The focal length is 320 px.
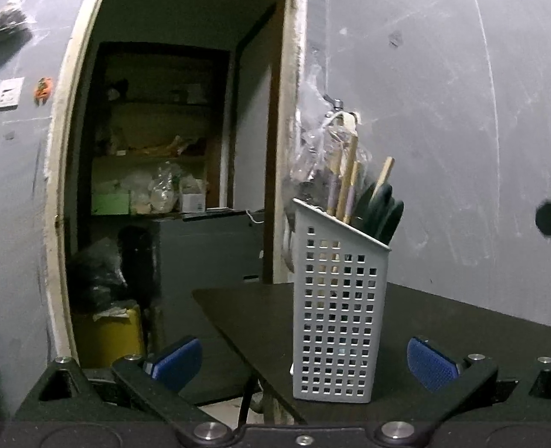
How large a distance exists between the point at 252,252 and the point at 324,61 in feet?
2.769

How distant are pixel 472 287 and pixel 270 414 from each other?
38.85 inches

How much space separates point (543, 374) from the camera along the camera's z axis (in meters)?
0.063

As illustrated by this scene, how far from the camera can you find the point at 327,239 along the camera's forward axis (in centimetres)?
24.5

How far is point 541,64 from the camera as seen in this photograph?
39.4cm

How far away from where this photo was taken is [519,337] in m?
0.363

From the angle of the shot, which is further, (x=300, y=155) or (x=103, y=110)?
(x=103, y=110)

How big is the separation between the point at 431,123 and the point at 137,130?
1.893 metres

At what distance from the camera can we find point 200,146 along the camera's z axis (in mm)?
2147

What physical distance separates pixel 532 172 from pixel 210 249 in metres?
1.159

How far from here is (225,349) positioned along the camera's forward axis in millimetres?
1334

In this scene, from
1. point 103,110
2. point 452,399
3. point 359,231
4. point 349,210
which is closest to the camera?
point 452,399

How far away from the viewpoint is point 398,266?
0.758 metres

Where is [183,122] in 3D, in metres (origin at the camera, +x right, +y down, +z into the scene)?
(-0.646, -0.714, 2.098)

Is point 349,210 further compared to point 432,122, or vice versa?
point 432,122

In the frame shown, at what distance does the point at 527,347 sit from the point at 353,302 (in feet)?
1.069

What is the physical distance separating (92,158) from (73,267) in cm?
71.6

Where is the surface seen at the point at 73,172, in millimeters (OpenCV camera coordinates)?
(-1284, -365, 1719)

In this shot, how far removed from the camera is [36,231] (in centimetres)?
69.5

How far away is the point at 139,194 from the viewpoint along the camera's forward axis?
200.5 cm

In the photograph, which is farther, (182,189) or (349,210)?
(182,189)

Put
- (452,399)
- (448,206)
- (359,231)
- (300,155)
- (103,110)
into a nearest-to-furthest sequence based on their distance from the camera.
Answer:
1. (452,399)
2. (359,231)
3. (448,206)
4. (300,155)
5. (103,110)

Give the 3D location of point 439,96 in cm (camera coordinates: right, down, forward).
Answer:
(37.2, -31.2, 63.8)
